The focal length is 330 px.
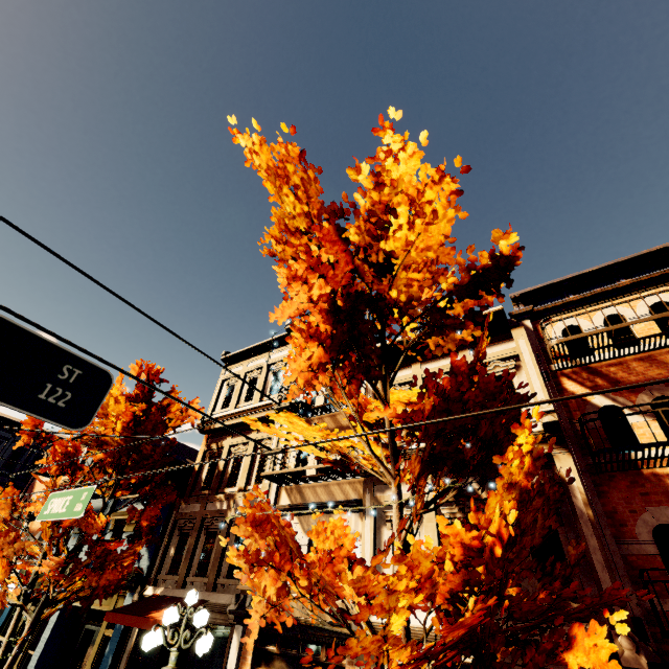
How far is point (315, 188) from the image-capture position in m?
5.34

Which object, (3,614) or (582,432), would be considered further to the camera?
(3,614)

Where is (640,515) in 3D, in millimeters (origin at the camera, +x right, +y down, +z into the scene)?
(6045, 3586, 6613)

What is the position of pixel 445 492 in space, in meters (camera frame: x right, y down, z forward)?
(1.96, 2.79, 5.89)

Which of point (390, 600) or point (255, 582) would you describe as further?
point (255, 582)

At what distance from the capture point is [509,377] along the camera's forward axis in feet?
15.4

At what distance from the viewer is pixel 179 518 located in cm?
1375

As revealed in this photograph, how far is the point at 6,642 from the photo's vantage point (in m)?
9.80

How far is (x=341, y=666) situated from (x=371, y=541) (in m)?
2.62

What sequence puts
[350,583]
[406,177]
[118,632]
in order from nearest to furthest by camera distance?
[350,583]
[406,177]
[118,632]

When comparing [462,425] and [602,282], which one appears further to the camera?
[602,282]

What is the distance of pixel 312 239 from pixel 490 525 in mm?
4966

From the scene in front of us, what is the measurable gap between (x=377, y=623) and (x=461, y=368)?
6.71 meters

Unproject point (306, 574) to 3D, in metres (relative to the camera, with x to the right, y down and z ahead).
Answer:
(-0.40, 3.44, 4.79)

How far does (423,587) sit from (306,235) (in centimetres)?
550

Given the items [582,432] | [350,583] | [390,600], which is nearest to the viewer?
[350,583]

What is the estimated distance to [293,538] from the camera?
4707mm

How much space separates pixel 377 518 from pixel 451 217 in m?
8.09

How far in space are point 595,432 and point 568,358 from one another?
2088 millimetres

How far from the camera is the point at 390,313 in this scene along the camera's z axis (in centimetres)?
609

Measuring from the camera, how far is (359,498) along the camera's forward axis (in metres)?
10.2

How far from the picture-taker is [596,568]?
6242mm

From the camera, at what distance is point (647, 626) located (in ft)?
18.7
